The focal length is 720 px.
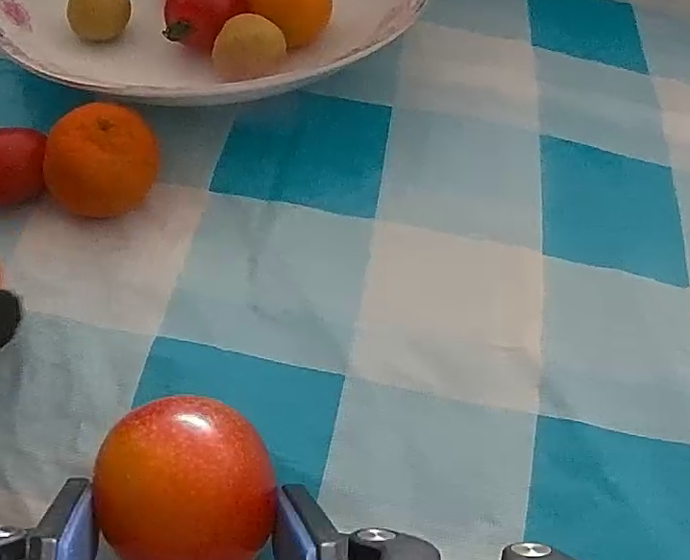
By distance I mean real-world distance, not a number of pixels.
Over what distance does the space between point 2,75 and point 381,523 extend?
225 millimetres

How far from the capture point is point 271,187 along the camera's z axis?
0.771ft

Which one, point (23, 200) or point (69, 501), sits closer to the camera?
point (69, 501)

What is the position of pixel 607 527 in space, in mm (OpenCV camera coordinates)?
(75, 65, 179)

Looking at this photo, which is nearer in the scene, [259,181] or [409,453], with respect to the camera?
[409,453]

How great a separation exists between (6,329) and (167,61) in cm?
12.8

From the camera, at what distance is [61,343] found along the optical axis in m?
0.195

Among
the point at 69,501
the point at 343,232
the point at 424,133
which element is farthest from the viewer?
the point at 424,133

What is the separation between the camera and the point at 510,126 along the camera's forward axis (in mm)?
261

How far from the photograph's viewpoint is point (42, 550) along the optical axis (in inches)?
3.66

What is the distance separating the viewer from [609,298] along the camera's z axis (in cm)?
22.2

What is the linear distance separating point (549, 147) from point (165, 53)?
0.148 meters

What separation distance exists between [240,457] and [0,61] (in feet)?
0.733

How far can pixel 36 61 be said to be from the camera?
22.6cm

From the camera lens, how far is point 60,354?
193 mm

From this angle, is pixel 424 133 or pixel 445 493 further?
pixel 424 133

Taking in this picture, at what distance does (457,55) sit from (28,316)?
0.195 meters

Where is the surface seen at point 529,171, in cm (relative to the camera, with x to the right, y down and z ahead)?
(6.7, -3.9, 25.0)

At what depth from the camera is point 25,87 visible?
256 millimetres

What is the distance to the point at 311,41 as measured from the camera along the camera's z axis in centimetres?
26.6

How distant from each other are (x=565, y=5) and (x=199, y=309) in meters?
0.232

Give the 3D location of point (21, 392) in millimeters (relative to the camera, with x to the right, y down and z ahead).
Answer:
(-90, 31, 185)

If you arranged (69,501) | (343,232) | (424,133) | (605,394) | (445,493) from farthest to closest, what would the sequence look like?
(424,133)
(343,232)
(605,394)
(445,493)
(69,501)
